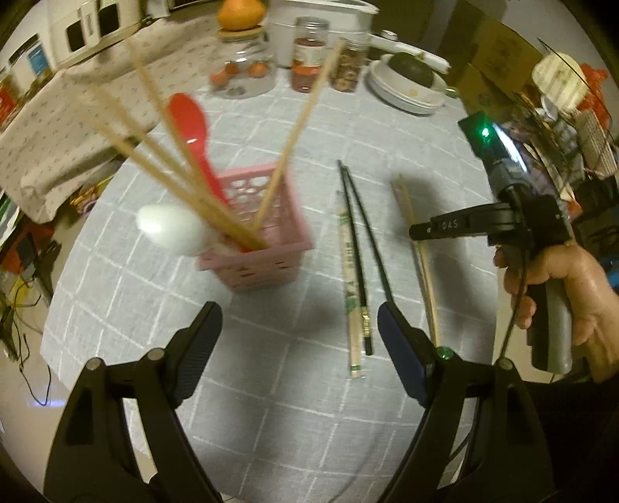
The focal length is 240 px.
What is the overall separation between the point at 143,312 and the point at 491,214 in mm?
325

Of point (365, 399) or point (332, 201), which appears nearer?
point (365, 399)

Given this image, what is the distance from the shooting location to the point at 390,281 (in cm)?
25.1

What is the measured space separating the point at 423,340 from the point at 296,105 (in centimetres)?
39.4

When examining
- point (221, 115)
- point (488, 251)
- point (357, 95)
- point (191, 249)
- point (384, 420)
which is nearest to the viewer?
point (191, 249)

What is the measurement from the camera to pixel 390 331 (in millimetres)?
95

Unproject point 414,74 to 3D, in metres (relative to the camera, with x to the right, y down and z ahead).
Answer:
(0.211, -0.310, 0.314)

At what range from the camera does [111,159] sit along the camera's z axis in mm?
442

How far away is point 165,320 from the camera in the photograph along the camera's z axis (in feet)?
0.695

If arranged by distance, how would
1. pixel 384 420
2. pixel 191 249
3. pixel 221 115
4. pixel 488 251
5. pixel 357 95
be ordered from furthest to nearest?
pixel 357 95
pixel 221 115
pixel 488 251
pixel 384 420
pixel 191 249

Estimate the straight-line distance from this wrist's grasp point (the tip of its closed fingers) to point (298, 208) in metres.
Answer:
0.067

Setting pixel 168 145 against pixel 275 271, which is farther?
pixel 168 145

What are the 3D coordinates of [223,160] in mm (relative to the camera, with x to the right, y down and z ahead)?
(-103, -113, 297)

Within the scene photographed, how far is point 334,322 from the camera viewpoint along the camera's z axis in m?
0.230

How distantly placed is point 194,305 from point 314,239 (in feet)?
0.485

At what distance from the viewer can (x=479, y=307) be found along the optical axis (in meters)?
0.243

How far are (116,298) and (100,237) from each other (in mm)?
93

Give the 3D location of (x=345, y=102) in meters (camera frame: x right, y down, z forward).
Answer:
(0.086, -0.260, 0.376)

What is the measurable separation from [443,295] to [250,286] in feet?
0.739

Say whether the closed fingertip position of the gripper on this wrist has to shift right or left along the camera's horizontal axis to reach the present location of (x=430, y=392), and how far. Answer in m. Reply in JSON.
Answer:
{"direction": "right", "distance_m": 0.043}

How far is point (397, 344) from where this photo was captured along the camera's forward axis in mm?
86

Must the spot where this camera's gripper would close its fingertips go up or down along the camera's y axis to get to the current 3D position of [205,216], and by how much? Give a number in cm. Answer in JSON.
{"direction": "up", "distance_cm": 5.3}

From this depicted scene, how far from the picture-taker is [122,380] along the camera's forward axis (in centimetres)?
5.5

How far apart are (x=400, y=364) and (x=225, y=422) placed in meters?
0.197

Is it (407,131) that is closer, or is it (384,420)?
(384,420)

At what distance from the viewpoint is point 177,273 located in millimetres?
233

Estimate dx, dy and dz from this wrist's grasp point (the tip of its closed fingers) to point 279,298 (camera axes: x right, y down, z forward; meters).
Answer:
(-0.019, 0.021, 0.104)
